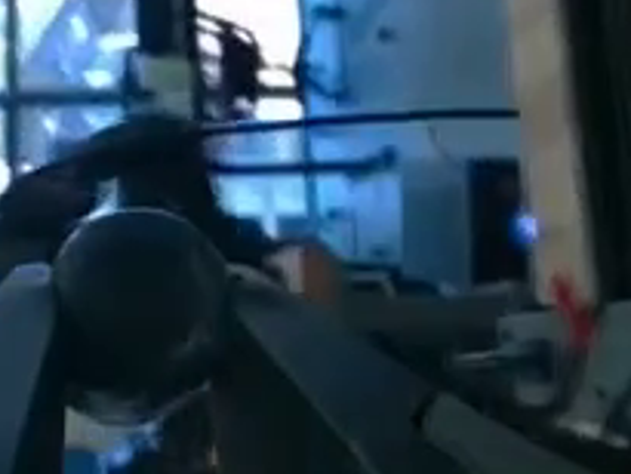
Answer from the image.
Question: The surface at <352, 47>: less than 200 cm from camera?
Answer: No.

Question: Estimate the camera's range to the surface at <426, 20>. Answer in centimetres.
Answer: Maybe 307.9 cm.

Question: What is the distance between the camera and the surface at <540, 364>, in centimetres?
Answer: The surface at <540, 364> sits about 58.6 cm away.

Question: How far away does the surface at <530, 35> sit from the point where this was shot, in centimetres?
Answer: Around 62.0 cm.

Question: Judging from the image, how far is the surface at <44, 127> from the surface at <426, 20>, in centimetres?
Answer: I get 138.2 cm.

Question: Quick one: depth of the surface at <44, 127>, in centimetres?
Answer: That's 352.8 cm.

